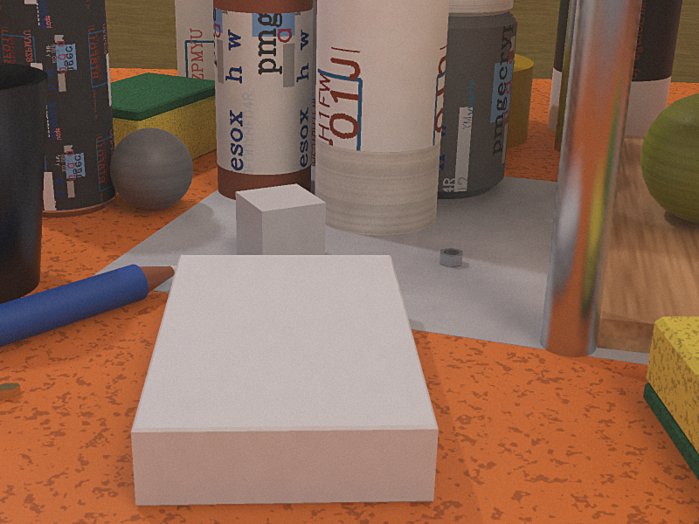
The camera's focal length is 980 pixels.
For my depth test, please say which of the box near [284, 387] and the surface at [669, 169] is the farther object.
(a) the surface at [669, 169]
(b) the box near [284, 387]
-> a
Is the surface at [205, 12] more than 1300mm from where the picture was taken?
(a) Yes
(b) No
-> b
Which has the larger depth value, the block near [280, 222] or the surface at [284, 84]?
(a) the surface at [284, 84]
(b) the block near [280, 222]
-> a
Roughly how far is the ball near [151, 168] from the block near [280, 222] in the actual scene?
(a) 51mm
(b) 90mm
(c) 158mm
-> b
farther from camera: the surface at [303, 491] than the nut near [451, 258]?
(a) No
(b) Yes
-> a
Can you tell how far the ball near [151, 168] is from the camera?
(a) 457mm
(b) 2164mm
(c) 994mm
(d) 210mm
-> a
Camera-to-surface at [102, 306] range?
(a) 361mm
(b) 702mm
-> a
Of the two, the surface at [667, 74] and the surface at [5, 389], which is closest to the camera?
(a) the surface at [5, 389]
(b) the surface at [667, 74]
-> a
